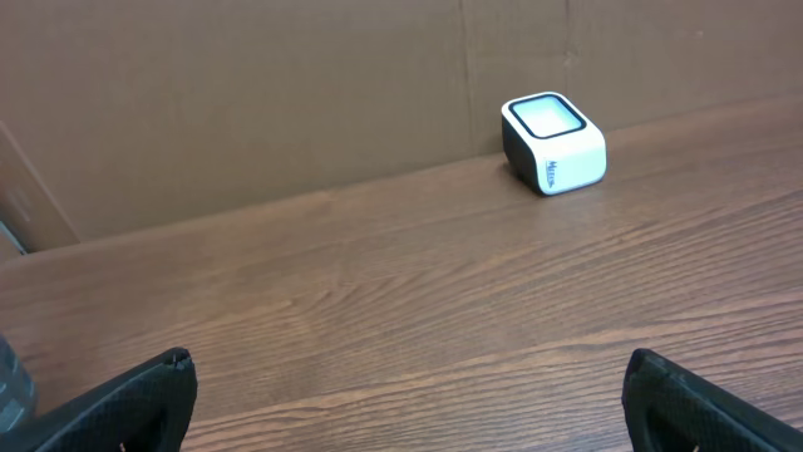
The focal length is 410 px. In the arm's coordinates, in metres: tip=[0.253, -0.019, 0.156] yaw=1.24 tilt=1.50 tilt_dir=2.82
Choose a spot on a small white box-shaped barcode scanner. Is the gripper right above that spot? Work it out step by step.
Small white box-shaped barcode scanner: at (553, 139)
Spot straight below the gripper: below the picture
Gap right in the picture ~ 0.159 m
Gap up in the picture ~ 0.394 m
Picture right, in the arm's axes = (cos(yaw), sin(yaw)) = (cos(1.24), sin(1.24)) = (0.325, 0.946)
Picture up, in the arm's axes = (-sin(yaw), cos(yaw)) = (-0.946, 0.325)
Move = gap right * picture right + gap up * picture up = 0.159 * (0.325, 0.946) + 0.394 * (-0.946, 0.325) = (-0.321, 0.278) m
New position = tip + move = (0.253, -0.019) + (-0.321, 0.278) = (-0.068, 0.259) m
Length of the move = sqrt((-0.321)**2 + 0.278**2) = 0.425 m
Lined up (within 0.02 m)? 0.425 >= 0.02, so no
